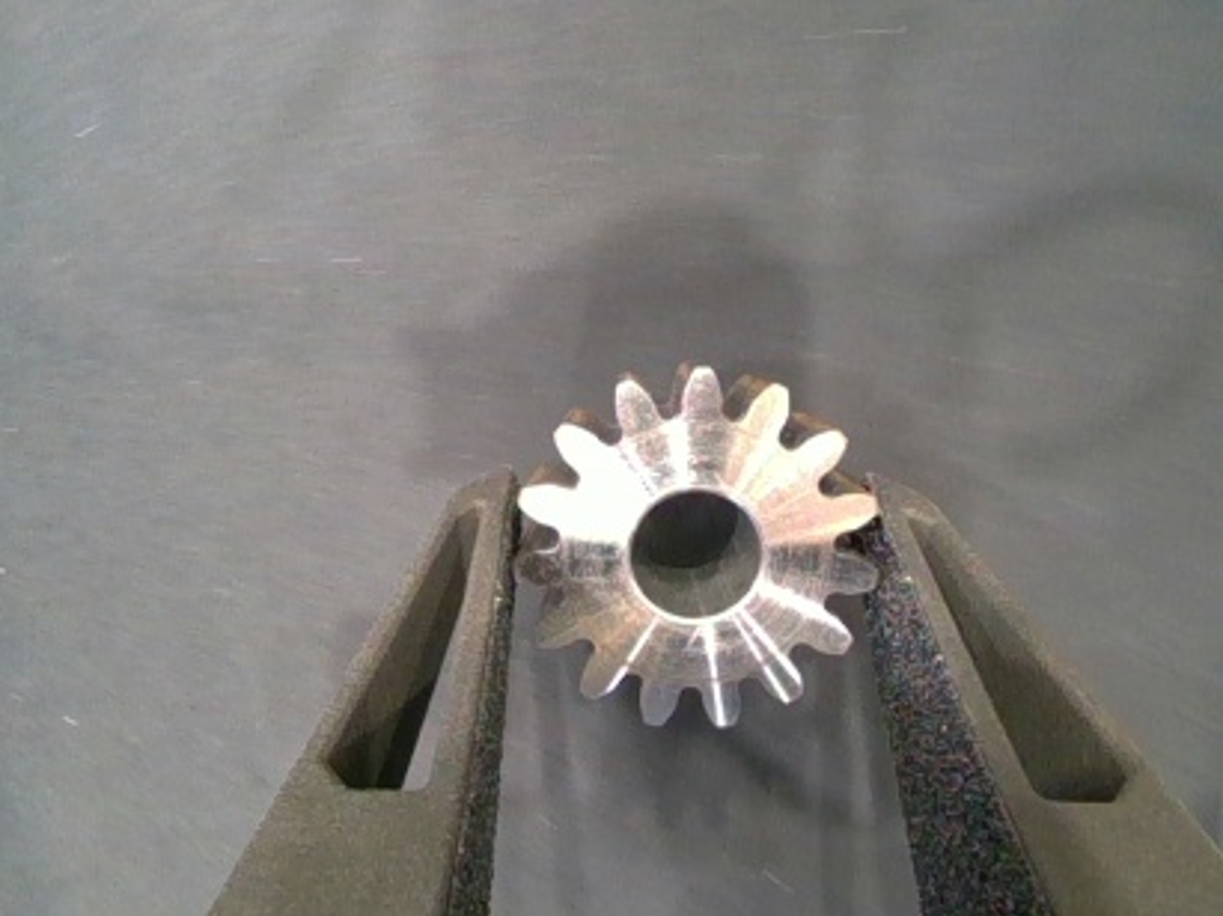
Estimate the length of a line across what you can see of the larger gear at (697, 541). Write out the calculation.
Real size: about 3.8 cm
Edges: (697, 370), (697, 691)
Apparent size = 691 - 370 = 321 px
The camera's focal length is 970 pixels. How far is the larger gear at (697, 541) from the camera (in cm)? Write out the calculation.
Distance = focal length * real size / apparent size = 970 * 3.8 / 321 = 11.5 cm
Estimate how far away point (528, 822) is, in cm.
16.8
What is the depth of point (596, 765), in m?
0.166
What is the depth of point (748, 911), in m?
0.171
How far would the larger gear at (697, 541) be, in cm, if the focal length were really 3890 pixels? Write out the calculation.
Distance = focal length * real size / apparent size = 3890 * 3.8 / 321 = 46.0 cm
